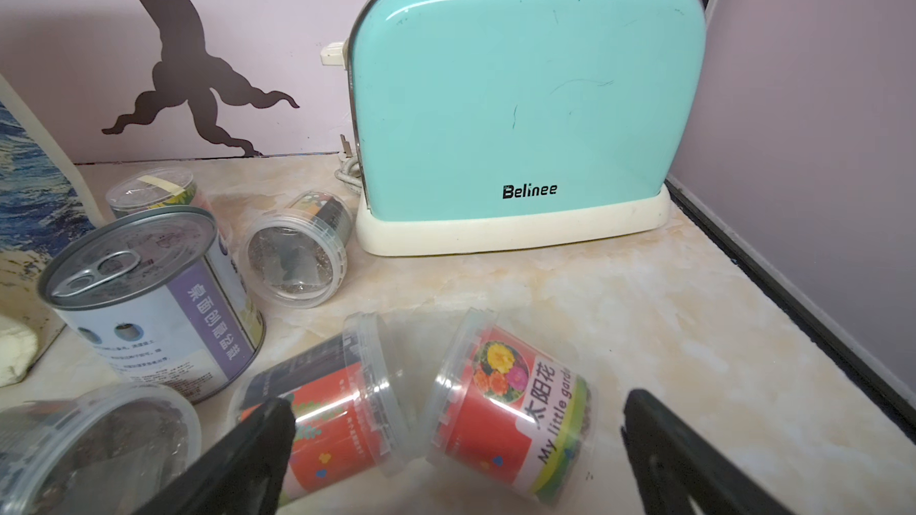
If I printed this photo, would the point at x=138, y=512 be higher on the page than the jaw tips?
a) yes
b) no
b
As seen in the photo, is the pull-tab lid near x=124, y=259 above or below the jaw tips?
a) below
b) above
b
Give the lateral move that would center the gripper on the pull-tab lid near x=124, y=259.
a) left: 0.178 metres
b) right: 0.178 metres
a
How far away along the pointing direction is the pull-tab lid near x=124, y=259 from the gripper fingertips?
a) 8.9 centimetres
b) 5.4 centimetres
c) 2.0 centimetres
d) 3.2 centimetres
a
